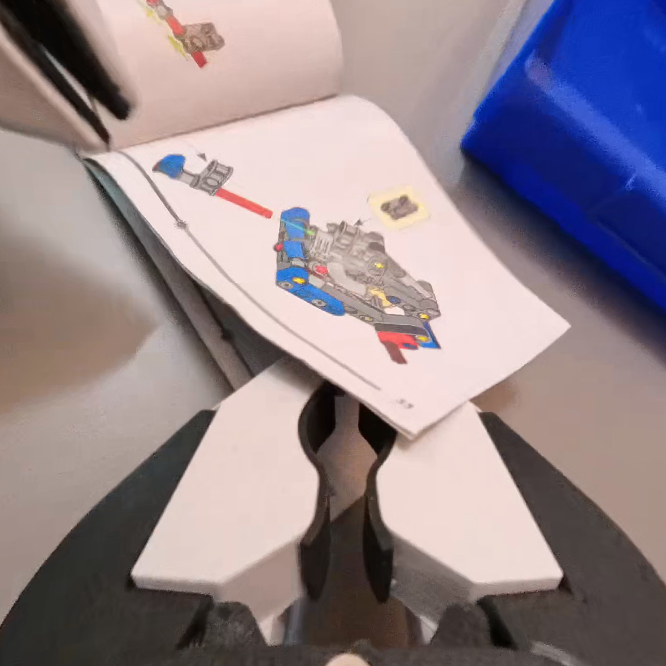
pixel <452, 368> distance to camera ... 5 inches.
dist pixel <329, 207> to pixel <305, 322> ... 2 inches.
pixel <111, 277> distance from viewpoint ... 5 inches.
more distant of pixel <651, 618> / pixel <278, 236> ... Pixel <278, 236>.
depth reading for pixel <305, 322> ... 5 inches.
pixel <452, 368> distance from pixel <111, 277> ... 4 inches.
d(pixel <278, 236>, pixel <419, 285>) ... 2 inches.
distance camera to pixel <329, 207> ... 6 inches.
